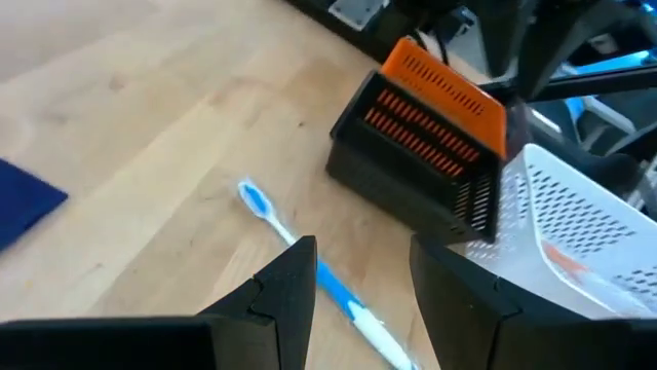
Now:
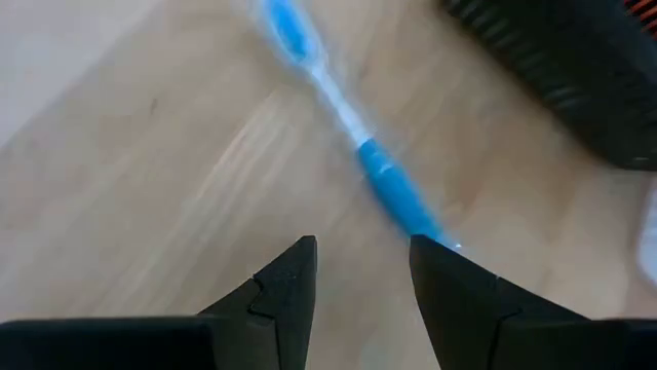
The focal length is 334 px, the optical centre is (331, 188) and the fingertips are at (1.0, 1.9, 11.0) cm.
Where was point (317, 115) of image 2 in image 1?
[274, 238]
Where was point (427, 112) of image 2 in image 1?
[330, 229]
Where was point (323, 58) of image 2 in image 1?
[273, 211]
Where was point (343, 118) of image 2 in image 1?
[286, 238]
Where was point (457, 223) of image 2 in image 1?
[358, 286]
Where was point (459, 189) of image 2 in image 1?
[355, 268]
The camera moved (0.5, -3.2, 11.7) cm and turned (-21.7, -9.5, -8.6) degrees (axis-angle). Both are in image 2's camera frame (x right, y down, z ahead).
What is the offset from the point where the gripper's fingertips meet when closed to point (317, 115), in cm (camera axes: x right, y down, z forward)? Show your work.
In image 1: (274, 238)
Lens distortion: small, but the point shifts too little to triangulate reliably
Estimated depth ≈ 12.6 cm
Right of the camera = (x − centre x) × depth / focal length = (317 − 331) × 12.6 / 334 = -0.5 cm
Down from the camera = (y − centre y) × depth / focal length = (115 − 188) × 12.6 / 334 = -2.8 cm
Offset = (right, down, depth) − fingertips = (-0.5, -2.8, 12.6) − (1.0, 1.9, 11.0) = (-1.5, -4.7, 1.6) cm
Between the fingers? no
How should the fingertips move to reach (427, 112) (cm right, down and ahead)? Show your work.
In image 1: (330, 229)
Lens distortion: small
Corrected for the turn = (330, 229) rotated by (21.7, 9.5, 8.6) degrees = (390, 104)
Shift in x = 390 − 427 = -37 px
Pixels from centre = 390 − 331 = 59 px
Depth = (focal length × move right − pixels from centre × move ahead) / shift = (334 × 0.5 − 59 × 11.7) / (-37) = (167 − 690.3) / (-37) = -523.3 / (-37) = 14.1 cm
Right of the camera = (x − centre x) × depth / focal length = (427 − 331) × 14.1 / 334 = 4.1 cm
Down from the camera = (y − centre y) × depth / focal length = (112 − 188) × 14.1 / 334 = -3.2 cm
Offset = (right, down, depth) − fingertips = (4.1, -3.2, 14.1) − (1.0, 1.9, 11.0) = (3.1, -5.1, 3.1) cm
Between the fingers? no
